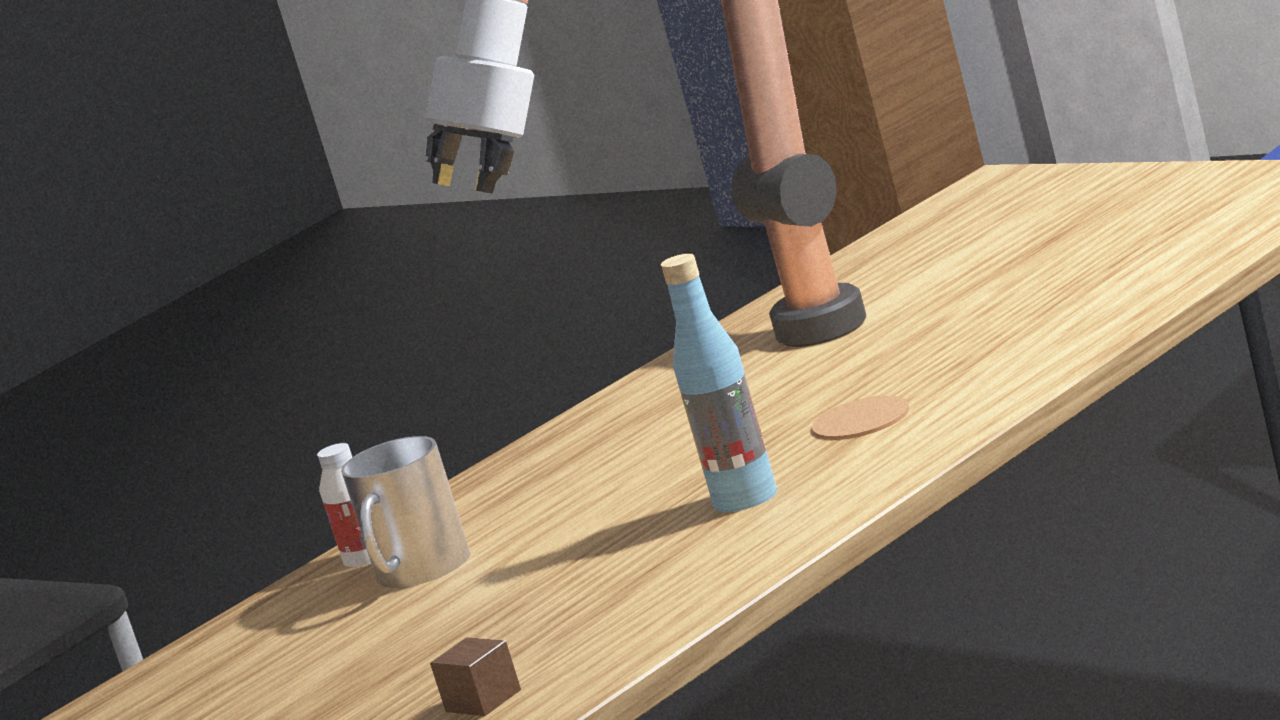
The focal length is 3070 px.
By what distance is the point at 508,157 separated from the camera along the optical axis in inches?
112.50

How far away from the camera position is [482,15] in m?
2.87

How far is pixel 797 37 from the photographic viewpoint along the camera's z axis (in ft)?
17.25

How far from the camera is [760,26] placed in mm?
3061

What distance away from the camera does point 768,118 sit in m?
3.08

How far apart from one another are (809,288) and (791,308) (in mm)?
34

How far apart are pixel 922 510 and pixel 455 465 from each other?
2.67 m

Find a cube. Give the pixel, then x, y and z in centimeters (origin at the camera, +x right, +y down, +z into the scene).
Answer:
[475,676], at (-13.2, 25.3, 245.9)

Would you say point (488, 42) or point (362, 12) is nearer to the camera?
point (488, 42)

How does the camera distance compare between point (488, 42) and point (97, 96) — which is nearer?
point (488, 42)

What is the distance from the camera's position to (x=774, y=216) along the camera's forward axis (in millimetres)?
3102

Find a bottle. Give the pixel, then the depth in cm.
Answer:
(716, 396), 271.3 cm

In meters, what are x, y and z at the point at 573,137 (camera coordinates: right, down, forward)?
(-0.147, -0.492, 6.791)

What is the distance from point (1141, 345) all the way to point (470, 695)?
2.594ft

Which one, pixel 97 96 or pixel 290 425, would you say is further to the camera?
pixel 97 96

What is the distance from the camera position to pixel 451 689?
8.138 feet

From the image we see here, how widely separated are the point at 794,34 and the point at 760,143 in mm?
2197

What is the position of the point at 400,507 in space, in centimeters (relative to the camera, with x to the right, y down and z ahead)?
(-21.6, 13.3, 277.1)

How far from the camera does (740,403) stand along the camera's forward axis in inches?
107.23
